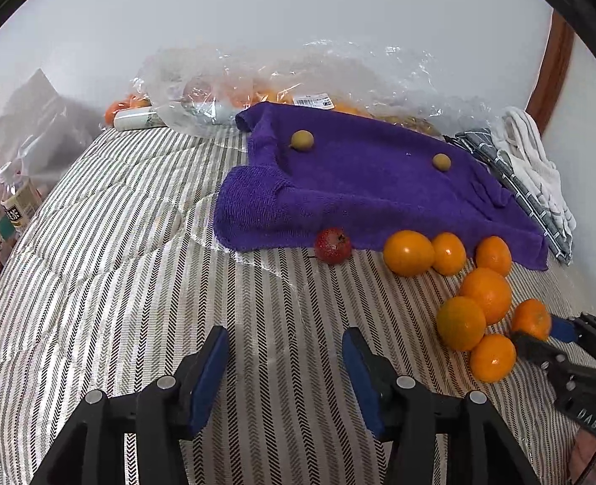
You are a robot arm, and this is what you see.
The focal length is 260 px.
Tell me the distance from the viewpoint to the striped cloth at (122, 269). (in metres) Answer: Its depth is about 0.14 metres.
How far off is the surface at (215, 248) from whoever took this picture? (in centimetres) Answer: 17 centimetres from the camera.
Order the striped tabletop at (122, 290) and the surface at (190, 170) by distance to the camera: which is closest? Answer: the striped tabletop at (122, 290)
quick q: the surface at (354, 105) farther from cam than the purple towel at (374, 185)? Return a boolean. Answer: True
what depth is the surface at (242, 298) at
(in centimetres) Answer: It's roughly 14 centimetres from the lens.
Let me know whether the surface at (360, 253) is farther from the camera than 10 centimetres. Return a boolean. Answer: True
